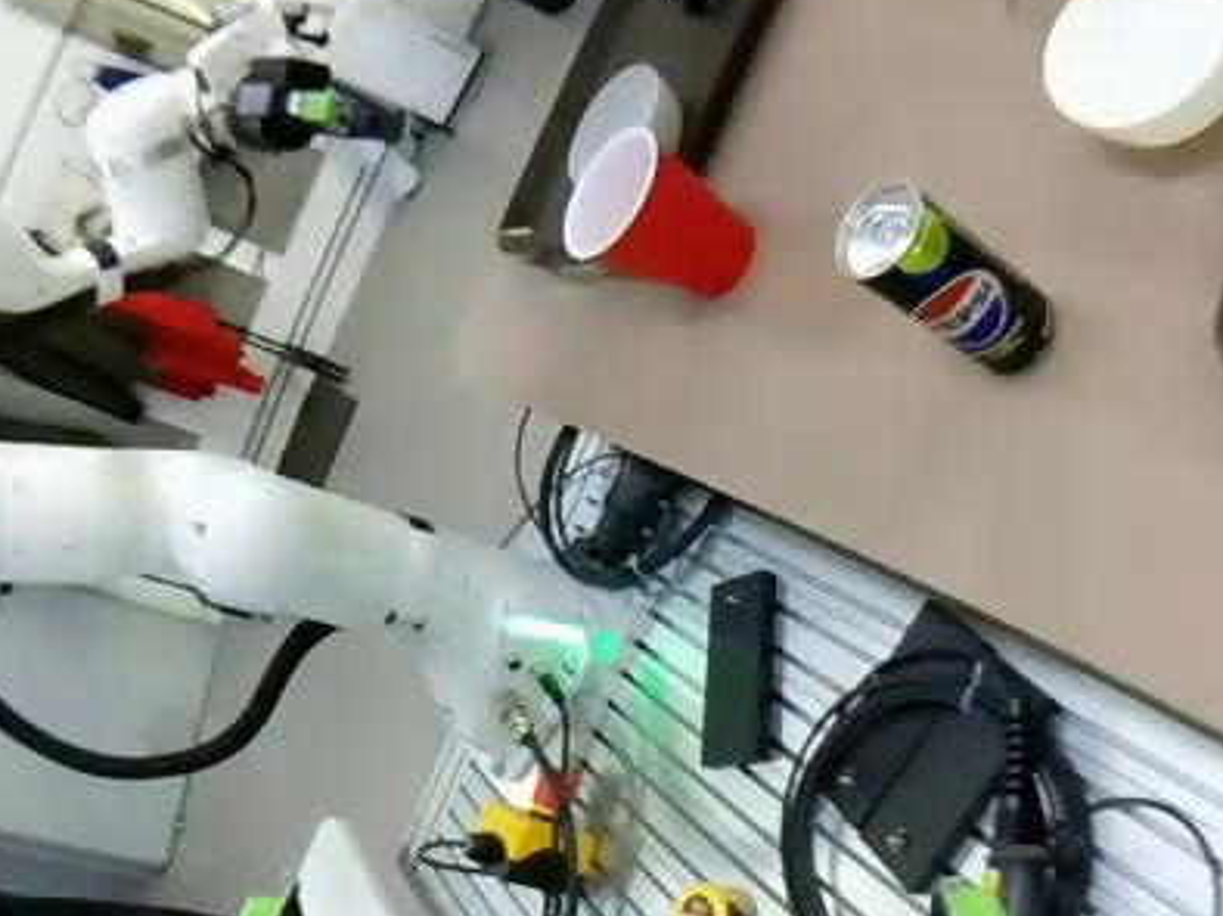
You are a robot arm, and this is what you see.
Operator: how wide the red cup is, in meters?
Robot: A grasp on the red cup requires a jaw opening of about 0.087 metres.
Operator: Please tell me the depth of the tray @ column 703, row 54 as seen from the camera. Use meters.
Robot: The camera is separated from the tray @ column 703, row 54 by 0.937 metres.
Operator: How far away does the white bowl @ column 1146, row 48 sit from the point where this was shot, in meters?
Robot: From the viewpoint of this photo, the white bowl @ column 1146, row 48 is 0.450 metres away.
